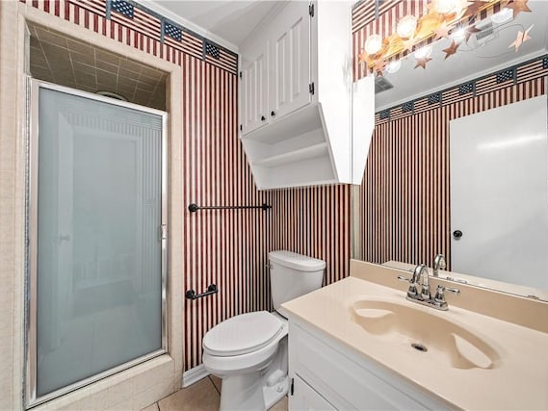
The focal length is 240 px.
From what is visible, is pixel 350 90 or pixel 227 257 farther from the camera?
pixel 227 257

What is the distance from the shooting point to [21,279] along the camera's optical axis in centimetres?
115

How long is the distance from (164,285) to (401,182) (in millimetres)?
1550

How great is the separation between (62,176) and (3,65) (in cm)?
51

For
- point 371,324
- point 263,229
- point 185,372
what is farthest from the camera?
point 263,229

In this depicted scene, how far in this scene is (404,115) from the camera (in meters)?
1.15

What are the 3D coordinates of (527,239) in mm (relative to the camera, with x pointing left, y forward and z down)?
(-935, 834, 124)

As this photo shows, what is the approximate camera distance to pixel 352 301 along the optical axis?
1060 mm

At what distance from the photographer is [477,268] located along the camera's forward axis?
3.15ft

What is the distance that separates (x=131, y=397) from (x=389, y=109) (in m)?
2.14

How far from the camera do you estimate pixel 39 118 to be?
1.22 meters

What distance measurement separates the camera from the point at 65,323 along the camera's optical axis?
4.24 feet

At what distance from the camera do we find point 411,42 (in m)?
1.07

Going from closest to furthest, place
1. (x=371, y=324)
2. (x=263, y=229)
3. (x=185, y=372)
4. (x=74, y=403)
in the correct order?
1. (x=371, y=324)
2. (x=74, y=403)
3. (x=185, y=372)
4. (x=263, y=229)

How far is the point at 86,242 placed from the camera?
4.39ft

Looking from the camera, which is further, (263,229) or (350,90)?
(263,229)

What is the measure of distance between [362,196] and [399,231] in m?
0.28

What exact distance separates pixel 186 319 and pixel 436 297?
4.94 ft

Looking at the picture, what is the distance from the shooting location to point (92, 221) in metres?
1.35

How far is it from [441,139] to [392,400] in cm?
101

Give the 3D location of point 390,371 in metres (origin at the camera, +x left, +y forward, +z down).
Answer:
(-0.32, 0.64, 0.45)

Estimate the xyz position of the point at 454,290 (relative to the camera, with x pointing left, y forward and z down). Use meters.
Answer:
(-0.76, 0.97, 0.36)

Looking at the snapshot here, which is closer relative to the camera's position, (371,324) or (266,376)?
(371,324)
